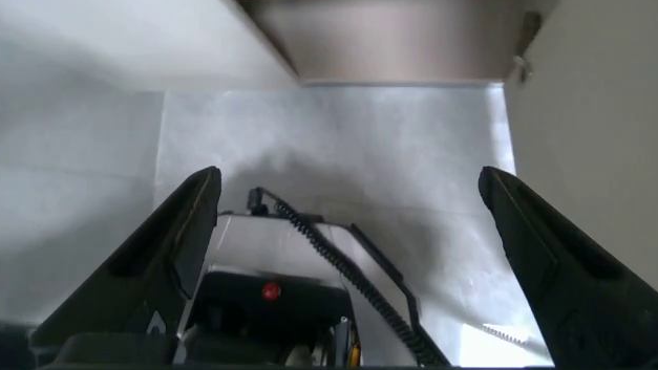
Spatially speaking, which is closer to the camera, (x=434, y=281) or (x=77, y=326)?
(x=77, y=326)

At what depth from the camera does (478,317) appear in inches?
27.08

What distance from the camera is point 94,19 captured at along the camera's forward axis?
17.99 inches

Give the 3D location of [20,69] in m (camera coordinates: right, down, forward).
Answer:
(-0.548, -0.206, 0.598)

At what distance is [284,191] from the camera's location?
2.703 feet

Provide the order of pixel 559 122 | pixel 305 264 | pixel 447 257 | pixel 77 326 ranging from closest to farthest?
pixel 77 326, pixel 559 122, pixel 305 264, pixel 447 257

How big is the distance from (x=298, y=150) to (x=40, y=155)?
51.1cm

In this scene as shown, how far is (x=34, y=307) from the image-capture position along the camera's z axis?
64.8 cm

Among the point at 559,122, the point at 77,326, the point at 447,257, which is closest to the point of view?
the point at 77,326

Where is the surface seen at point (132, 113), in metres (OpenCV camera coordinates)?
(-0.482, -0.175, 0.830)

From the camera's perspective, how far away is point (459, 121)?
2.398 ft

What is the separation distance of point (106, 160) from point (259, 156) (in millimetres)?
347

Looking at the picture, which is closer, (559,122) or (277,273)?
(559,122)

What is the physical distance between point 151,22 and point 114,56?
17.2cm

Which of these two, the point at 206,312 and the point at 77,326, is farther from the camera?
the point at 206,312

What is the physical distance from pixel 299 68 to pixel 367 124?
0.21 m

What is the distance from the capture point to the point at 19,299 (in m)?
0.62

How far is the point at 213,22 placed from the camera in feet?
1.47

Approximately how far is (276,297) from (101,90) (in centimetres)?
60.5

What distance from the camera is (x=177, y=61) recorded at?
1.927 feet

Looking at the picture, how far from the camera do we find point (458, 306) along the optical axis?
2.295 ft

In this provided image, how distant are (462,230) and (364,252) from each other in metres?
0.29

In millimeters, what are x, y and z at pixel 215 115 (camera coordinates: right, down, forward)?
(-296, -181, 890)
